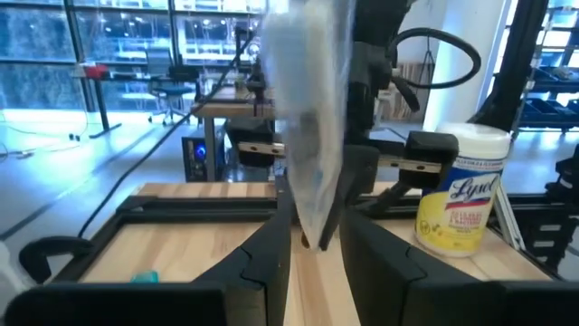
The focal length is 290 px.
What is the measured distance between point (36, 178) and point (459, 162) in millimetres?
3466

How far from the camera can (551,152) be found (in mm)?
3737

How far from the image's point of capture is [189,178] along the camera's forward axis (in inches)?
96.93

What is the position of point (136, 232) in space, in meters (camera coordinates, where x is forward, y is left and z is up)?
(0.541, 0.289, -0.123)

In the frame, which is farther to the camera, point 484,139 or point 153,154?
point 153,154

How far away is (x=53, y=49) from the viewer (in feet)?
13.23

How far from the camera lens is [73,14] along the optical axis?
3.93 metres

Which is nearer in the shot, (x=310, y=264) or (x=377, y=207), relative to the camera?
(x=310, y=264)

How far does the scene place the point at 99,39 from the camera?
159.51 inches

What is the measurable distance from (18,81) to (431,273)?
18.814ft

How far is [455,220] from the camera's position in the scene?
0.47 m

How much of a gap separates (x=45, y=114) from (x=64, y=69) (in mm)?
728

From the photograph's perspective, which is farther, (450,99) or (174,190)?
(450,99)

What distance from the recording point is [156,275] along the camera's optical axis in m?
0.42

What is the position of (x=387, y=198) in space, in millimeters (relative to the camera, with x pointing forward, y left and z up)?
(597, -196, -67)

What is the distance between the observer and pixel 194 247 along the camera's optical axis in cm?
50.4

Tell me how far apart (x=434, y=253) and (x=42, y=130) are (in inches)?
195.09

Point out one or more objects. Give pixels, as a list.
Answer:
- clear-wrapped toothbrush (308,118)
